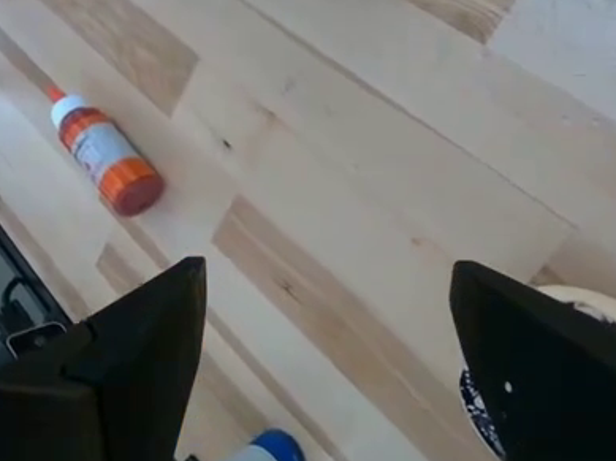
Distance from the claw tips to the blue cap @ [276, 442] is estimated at 22.5 cm.
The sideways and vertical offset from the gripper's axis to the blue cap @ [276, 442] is 1.4 cm to the left and 18.3 cm down.
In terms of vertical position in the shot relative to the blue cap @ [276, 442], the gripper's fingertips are further up.
